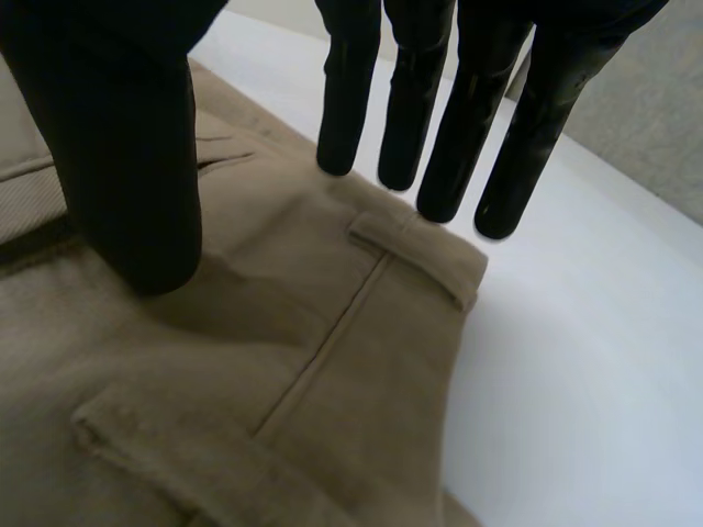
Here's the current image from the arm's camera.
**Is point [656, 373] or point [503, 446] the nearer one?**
point [503, 446]

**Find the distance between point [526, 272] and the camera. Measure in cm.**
34.2

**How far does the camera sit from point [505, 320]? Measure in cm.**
29.9

